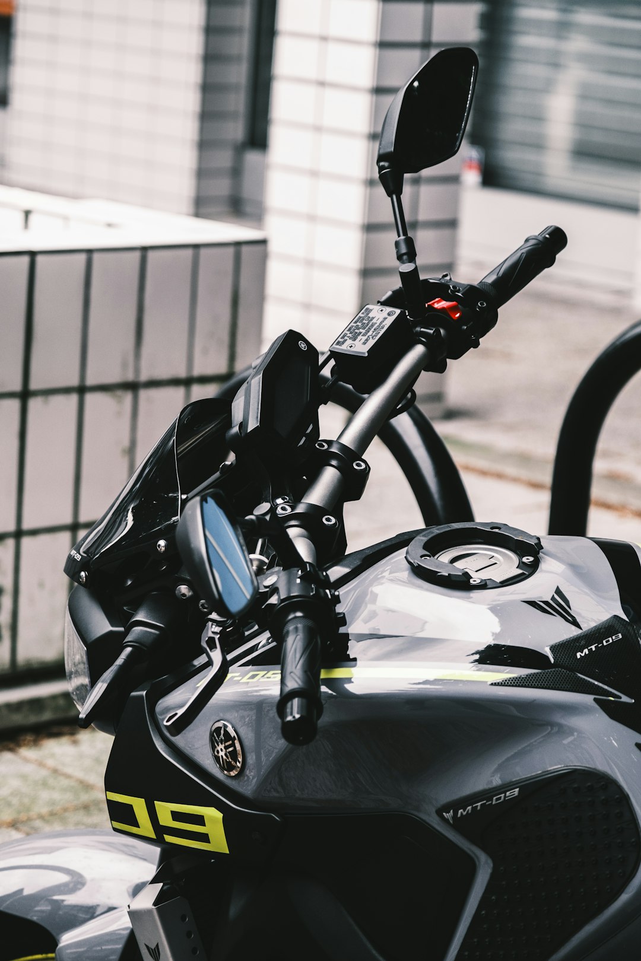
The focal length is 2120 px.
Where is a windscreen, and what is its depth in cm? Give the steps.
Pixel: (161, 484)
Edge pixels: (94, 565), (229, 401)
Apparent size = √((229 - 94)² + (565 - 401)²) = 212 px
Real size ≈ 21.8 cm
Distance from the camera = focal length × real size / apparent size = 2120 × 21.8 / 212 = 218.0 cm
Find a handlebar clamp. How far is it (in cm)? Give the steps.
Pixel: (342, 465)
Edge pixels: (316, 441), (364, 488)
Apparent size = √((364 - 316)² + (488 - 441)²) = 67 px
Real size ≈ 6.5 cm
Distance from the camera = focal length × real size / apparent size = 2120 × 6.5 / 67 = 205.7 cm
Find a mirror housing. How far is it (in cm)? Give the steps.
Pixel: (428, 116)
Edge pixels: (386, 191), (468, 47)
Apparent size = √((468 - 386)² + (191 - 47)²) = 166 px
Real size ≈ 17.3 cm
Distance from the camera = focal length × real size / apparent size = 2120 × 17.3 / 166 = 220.9 cm
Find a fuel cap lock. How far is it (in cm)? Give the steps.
Pixel: (474, 556)
Edge pixels: (406, 556), (538, 554)
Apparent size = √((538 - 406)² + (556 - 554)²) = 132 px
Real size ≈ 13.3 cm
Distance from the camera = focal length × real size / apparent size = 2120 × 13.3 / 132 = 213.6 cm
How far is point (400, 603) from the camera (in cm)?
206.2
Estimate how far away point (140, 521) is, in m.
2.160
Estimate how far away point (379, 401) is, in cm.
210.1
